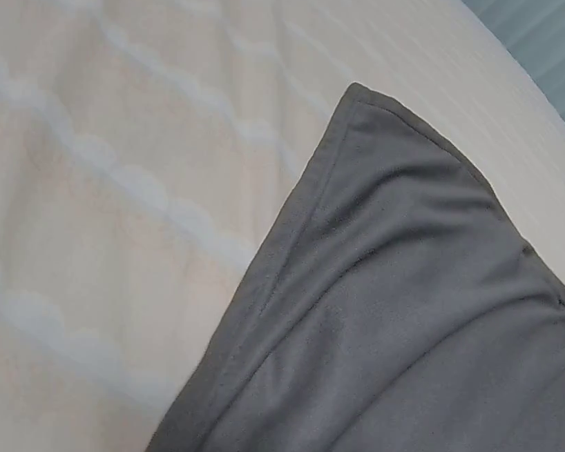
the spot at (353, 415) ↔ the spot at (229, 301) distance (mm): 80
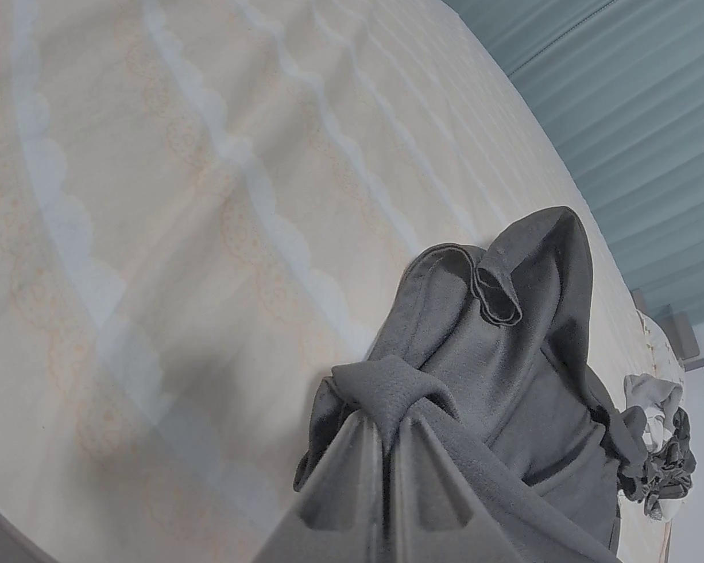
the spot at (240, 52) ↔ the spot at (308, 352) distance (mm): 169
